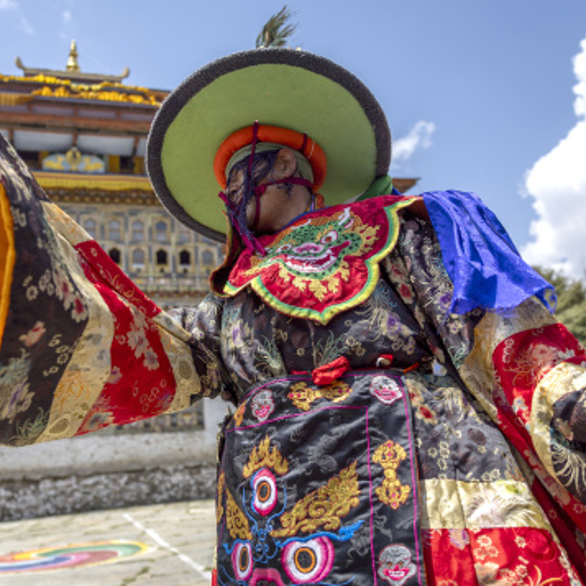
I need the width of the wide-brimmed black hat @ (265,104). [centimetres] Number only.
52

